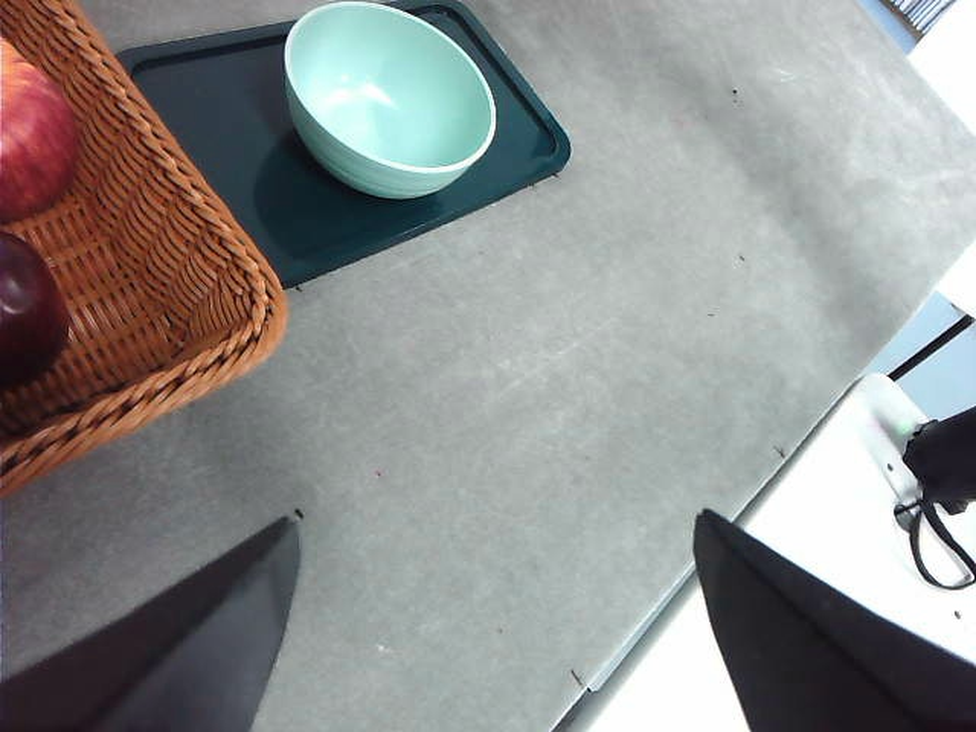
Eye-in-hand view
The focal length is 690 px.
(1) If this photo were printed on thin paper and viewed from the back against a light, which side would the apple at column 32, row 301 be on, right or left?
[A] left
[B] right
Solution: [B] right
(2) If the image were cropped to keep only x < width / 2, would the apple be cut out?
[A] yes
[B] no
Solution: [B] no
